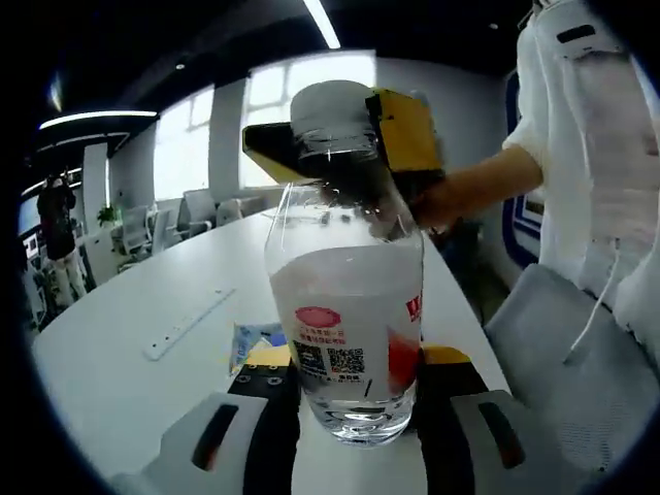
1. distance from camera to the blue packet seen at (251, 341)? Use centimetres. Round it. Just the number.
31
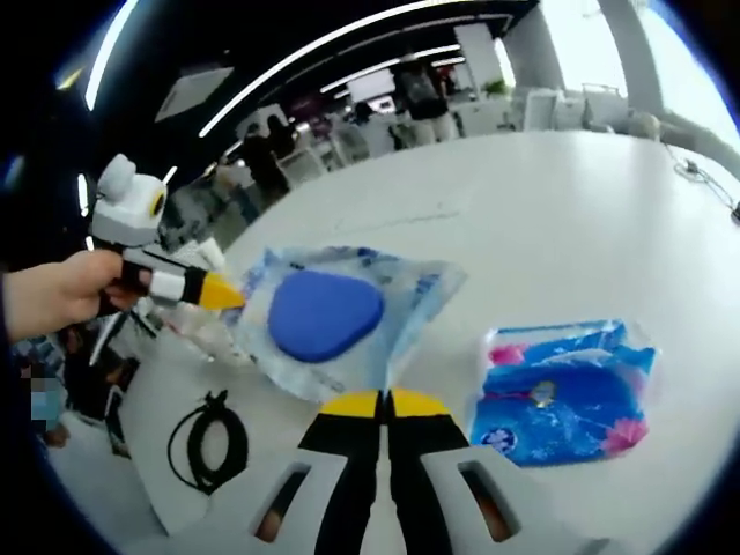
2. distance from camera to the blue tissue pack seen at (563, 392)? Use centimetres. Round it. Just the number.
12
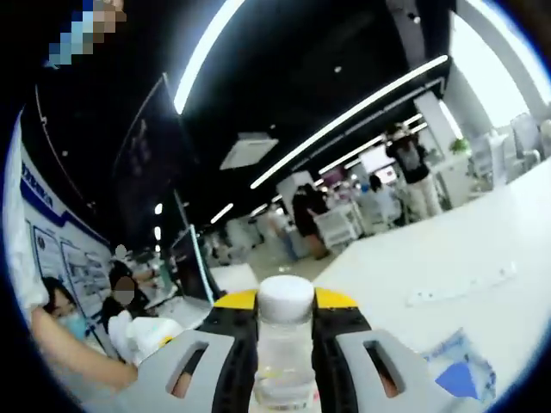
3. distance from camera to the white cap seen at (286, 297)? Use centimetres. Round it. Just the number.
9
